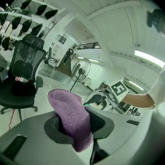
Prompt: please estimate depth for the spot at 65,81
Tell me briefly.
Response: The spot at 65,81 has a depth from the camera of 2.12 metres.

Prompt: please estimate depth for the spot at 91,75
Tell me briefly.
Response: The spot at 91,75 has a depth from the camera of 4.27 metres.

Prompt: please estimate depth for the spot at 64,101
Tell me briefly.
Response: The spot at 64,101 has a depth from the camera of 0.08 metres.

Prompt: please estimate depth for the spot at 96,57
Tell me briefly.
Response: The spot at 96,57 has a depth from the camera of 3.91 metres.

